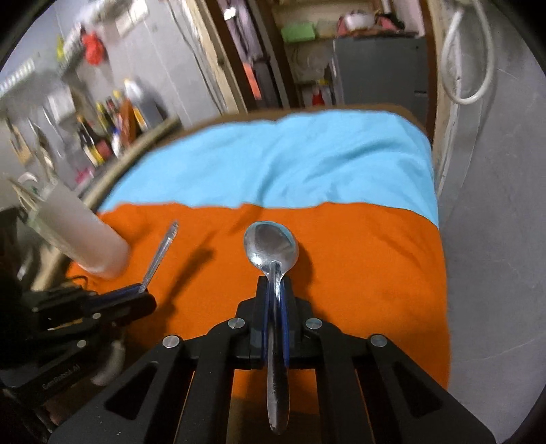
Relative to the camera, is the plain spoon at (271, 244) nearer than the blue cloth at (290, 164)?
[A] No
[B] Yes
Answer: B
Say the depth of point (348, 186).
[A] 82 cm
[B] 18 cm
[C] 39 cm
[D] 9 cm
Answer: B
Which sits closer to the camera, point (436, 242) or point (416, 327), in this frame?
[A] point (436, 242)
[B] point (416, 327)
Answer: B
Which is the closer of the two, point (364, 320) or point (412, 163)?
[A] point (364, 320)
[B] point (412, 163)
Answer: A
